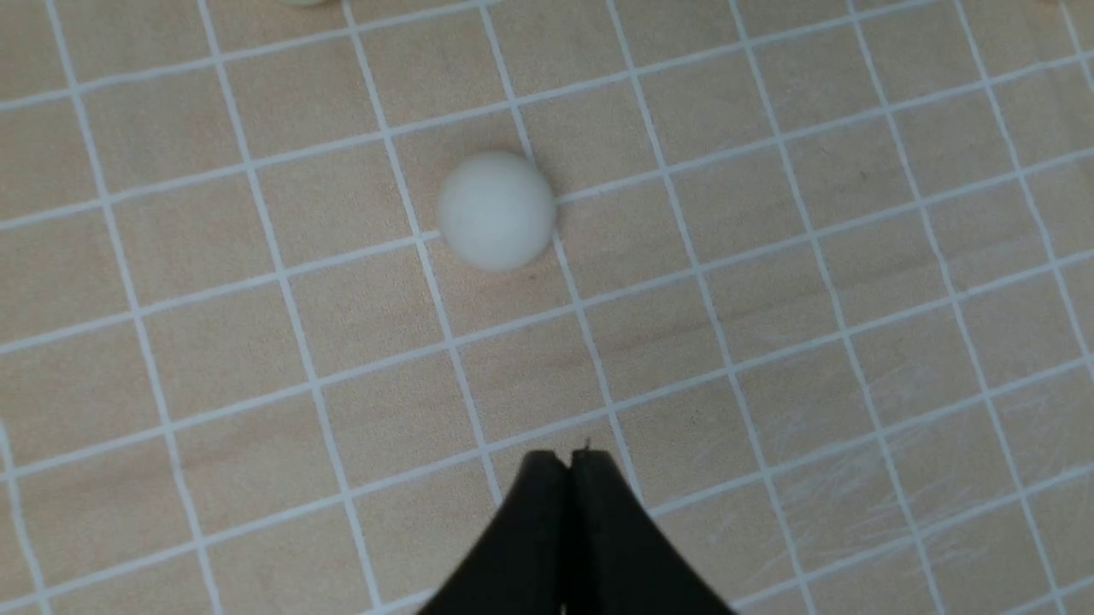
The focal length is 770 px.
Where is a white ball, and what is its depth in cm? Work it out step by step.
Pixel: (496, 207)
Opposite edges: (455, 170), (538, 253)
Size in pixels = √((538 - 455)² + (253 - 170)²) = 117 px
True size ≈ 3.8 cm
Depth = focal length × true size / size in pixels = 770 × 3.8 / 117 = 25.0 cm
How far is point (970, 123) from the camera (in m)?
0.315
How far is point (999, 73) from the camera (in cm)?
32.0
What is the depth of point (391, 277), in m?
0.271
